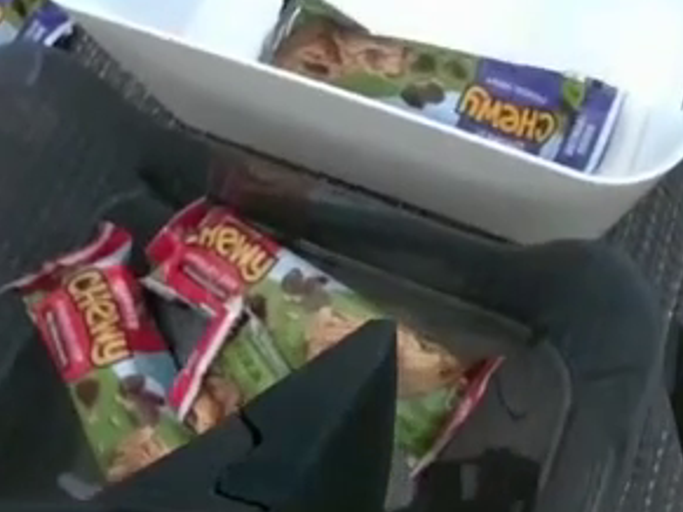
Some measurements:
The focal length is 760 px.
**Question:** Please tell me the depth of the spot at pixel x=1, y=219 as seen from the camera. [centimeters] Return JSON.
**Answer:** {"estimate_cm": 24.4}

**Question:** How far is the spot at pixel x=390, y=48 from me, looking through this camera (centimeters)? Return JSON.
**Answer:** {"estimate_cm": 26.1}

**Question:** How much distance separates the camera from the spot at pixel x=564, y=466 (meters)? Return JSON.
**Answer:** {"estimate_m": 0.238}

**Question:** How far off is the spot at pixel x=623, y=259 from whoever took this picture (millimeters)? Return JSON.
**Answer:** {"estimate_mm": 171}

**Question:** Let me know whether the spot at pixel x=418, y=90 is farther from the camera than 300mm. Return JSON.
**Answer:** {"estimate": false}

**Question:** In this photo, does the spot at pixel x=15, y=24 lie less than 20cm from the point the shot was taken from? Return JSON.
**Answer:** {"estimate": false}

